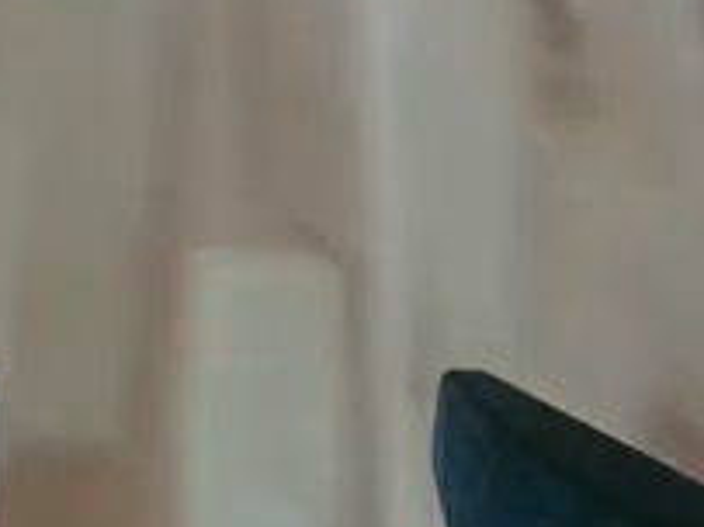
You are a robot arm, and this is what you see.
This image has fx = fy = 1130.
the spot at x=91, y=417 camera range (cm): 24.6
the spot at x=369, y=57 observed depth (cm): 29.9
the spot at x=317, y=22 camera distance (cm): 30.4
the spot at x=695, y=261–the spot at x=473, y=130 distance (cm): 5.9
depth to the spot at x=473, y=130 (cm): 29.0
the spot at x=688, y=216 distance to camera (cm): 28.2
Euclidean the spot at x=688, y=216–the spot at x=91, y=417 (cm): 14.7
